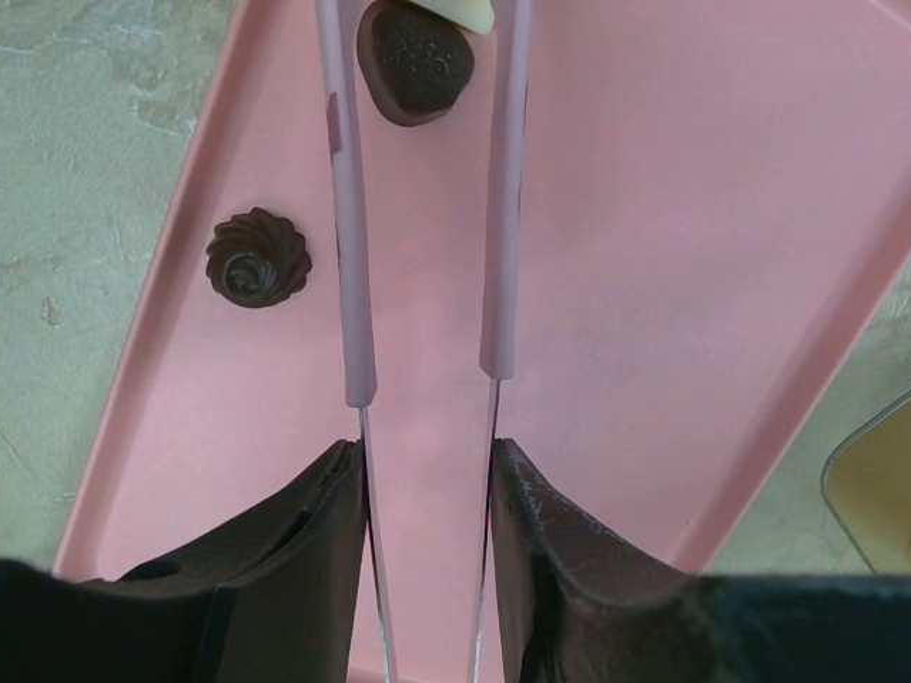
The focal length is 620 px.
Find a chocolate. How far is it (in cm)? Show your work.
Position in the image: (261, 263)
Edge pixels: (212, 283), (301, 235)
Size in the image = √((301 − 212)² + (283 − 235)²) = 101 px
Actual size ≈ 2.9 cm
Distance = focal length × actual size ÷ size in the image = 620 × 2.9 ÷ 101 = 17.8 cm
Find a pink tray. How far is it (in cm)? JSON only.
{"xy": [756, 129], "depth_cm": 19.6}
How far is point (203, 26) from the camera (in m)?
0.163
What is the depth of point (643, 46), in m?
0.181
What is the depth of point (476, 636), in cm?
24.9
